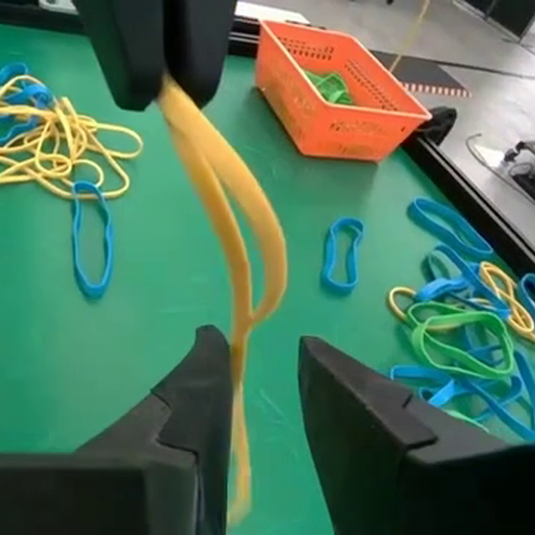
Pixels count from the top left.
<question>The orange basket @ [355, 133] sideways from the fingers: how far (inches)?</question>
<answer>Right 3.9 in</answer>
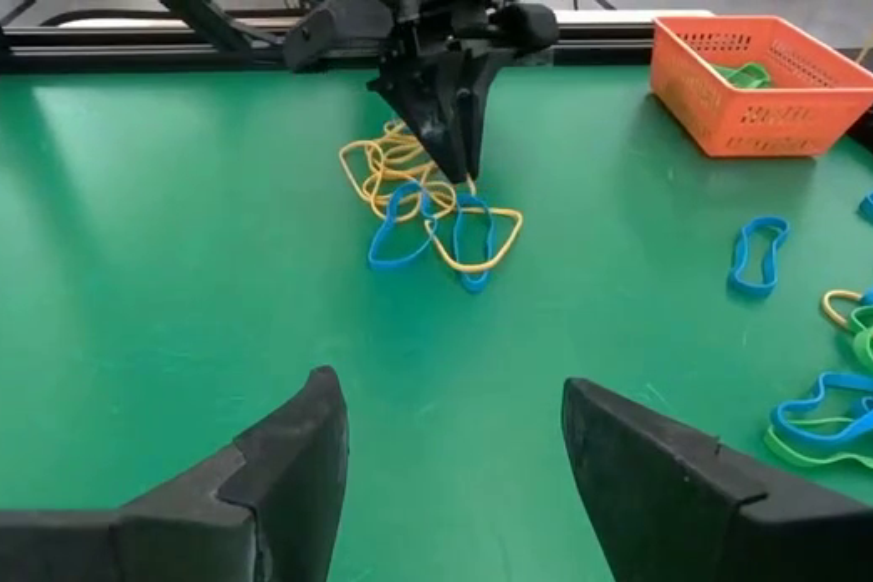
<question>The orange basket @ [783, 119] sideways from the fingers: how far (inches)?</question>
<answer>Right 9.7 in</answer>
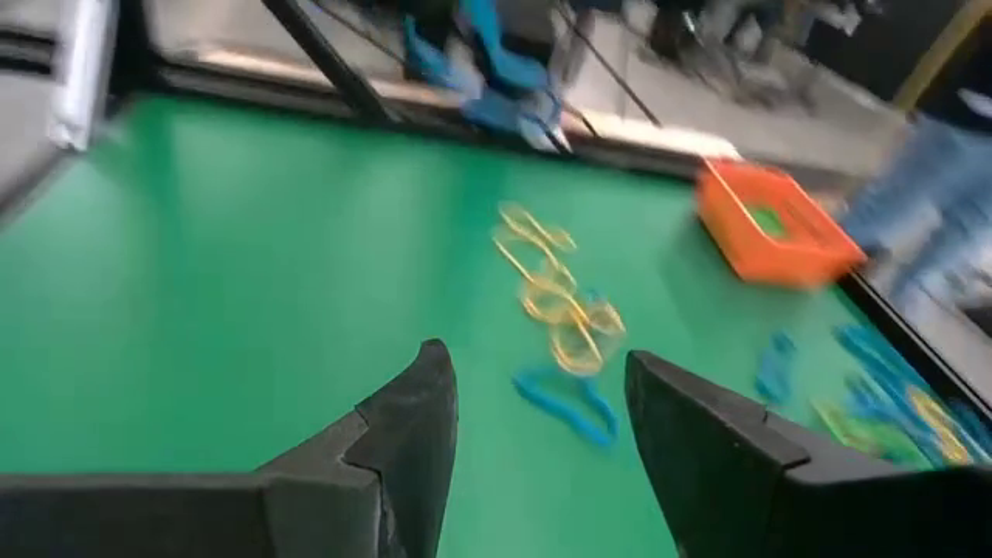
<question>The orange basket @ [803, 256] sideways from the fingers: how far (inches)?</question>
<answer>Right 10.4 in</answer>
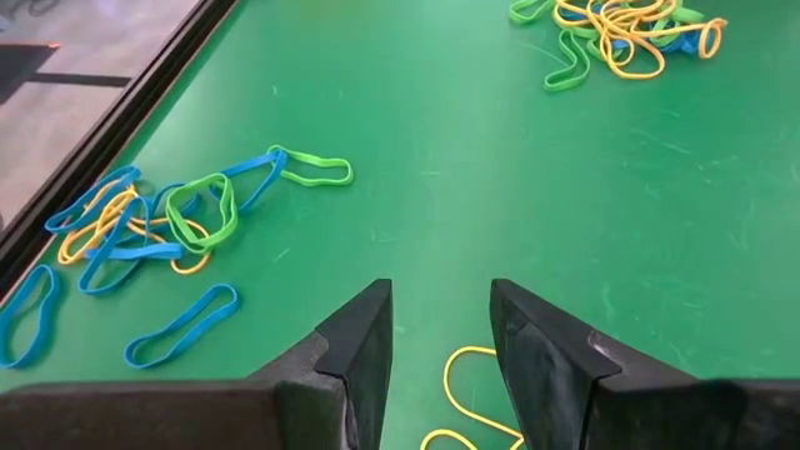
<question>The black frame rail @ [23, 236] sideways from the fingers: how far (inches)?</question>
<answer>Left 12.0 in</answer>
